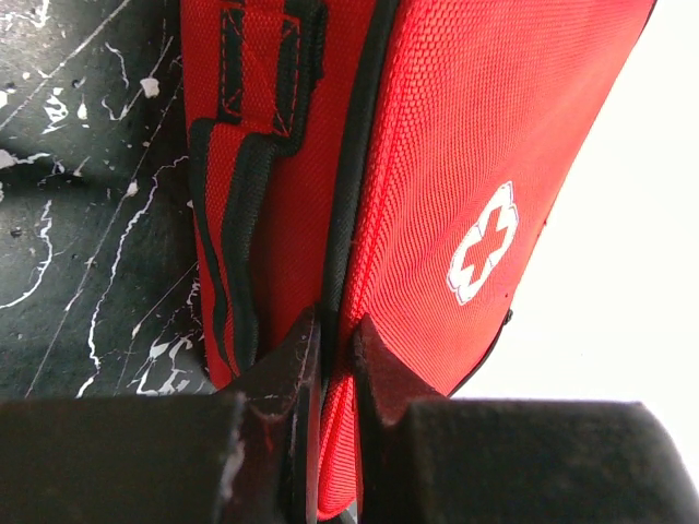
* **the spot at pixel 109,226 distance from lens:** 155 millimetres
* **lens-to-spot at pixel 252,243 distance:** 139 millimetres
* **farther object (the spot at pixel 642,205 | the spot at pixel 516,204):** the spot at pixel 642,205
* **larger camera distance the spot at pixel 667,72 or the spot at pixel 269,334:** the spot at pixel 667,72
* **spatial distance the spot at pixel 252,243 to the spot at pixel 516,204:** 142 millimetres
* **3D dist the spot at pixel 109,226 to the spot at pixel 315,66:** 99 millimetres
* **the spot at pixel 315,66 range from camera:** 103 millimetres
